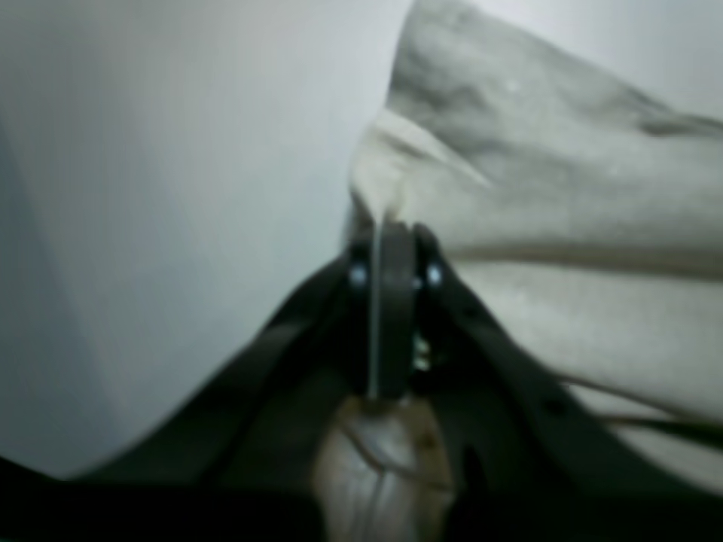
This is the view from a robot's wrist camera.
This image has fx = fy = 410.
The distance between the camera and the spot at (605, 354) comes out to 12.7 cm.
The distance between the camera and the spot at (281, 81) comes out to 15.4 cm.
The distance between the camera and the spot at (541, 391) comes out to 6.4 cm.
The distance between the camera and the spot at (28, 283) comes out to 17.4 cm.
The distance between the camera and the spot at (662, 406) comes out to 12.5 cm.
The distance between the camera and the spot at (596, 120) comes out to 12.8 cm.
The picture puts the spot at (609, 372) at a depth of 12.6 cm.
